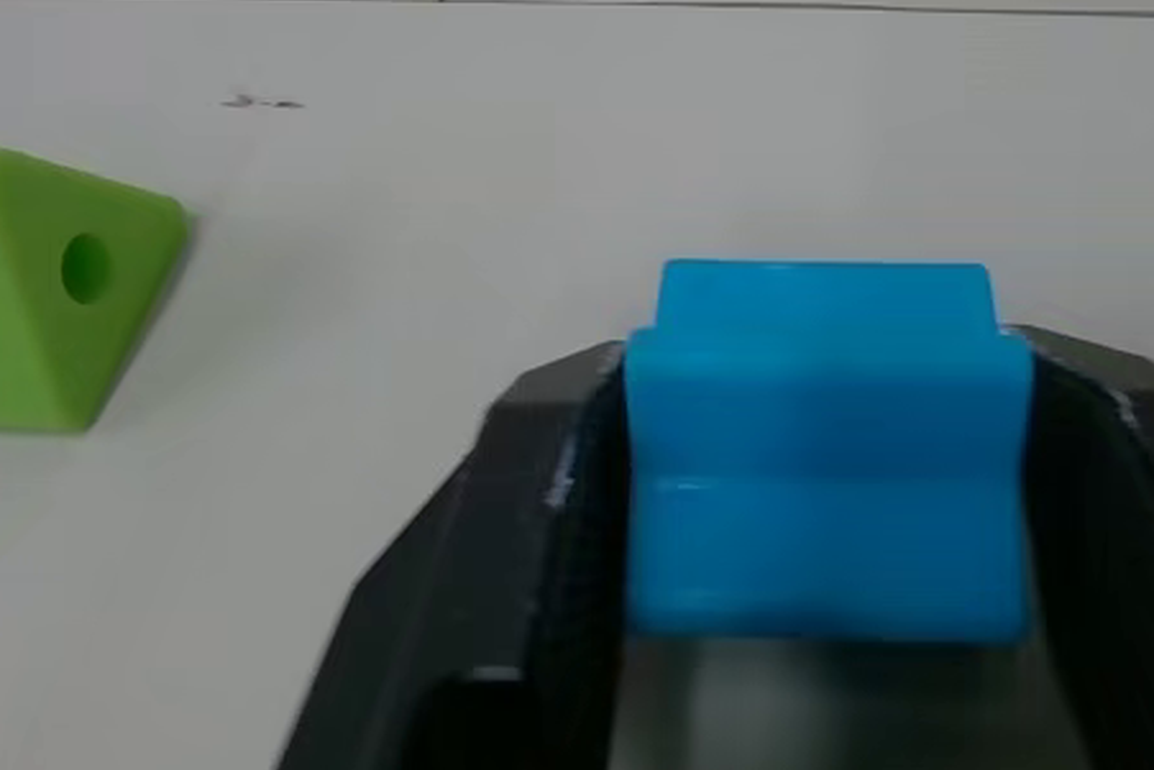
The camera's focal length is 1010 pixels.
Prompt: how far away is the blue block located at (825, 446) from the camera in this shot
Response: about 8.1 cm

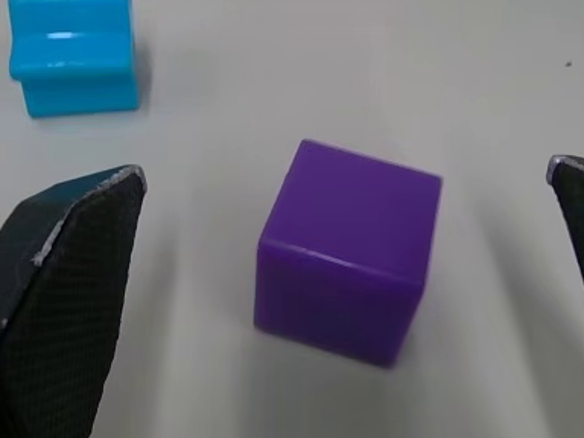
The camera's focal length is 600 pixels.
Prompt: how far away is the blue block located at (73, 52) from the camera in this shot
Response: about 15.1 cm

